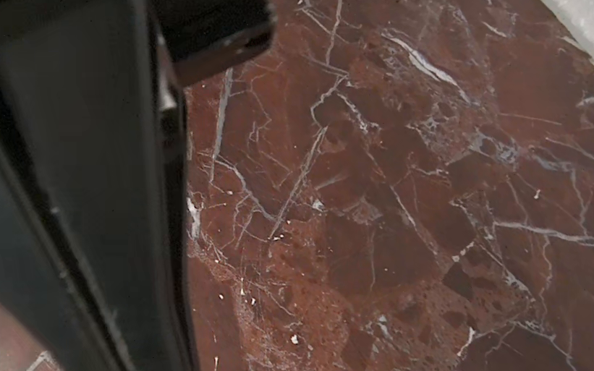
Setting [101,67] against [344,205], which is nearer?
[101,67]

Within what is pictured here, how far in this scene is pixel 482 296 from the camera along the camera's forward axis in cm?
43.7

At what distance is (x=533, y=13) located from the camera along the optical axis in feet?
2.238

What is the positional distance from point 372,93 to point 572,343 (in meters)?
0.275

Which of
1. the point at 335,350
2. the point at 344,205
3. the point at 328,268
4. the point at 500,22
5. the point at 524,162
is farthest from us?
the point at 500,22

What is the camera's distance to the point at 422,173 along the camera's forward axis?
504mm

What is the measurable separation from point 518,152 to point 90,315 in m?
0.527

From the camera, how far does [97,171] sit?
0.064 meters

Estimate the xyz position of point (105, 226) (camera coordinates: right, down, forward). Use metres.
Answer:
(-0.028, 0.006, 0.066)

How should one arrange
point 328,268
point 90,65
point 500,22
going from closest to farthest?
point 90,65
point 328,268
point 500,22

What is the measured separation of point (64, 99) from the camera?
0.061 m

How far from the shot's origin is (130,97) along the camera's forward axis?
0.064m

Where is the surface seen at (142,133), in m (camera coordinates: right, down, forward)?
(-0.021, -0.007, 0.065)

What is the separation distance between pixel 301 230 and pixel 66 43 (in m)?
0.384

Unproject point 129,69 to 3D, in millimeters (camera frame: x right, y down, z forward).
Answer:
(-22, -14, 63)

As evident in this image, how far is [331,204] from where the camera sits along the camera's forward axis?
46.2 cm

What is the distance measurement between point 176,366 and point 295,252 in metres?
0.350

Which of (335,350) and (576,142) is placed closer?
(335,350)

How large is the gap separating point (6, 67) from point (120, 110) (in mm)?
16

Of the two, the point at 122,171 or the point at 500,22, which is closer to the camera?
the point at 122,171

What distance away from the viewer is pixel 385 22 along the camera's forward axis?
63.1 cm

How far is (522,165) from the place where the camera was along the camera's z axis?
1.743ft

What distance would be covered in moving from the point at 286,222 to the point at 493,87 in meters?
0.287
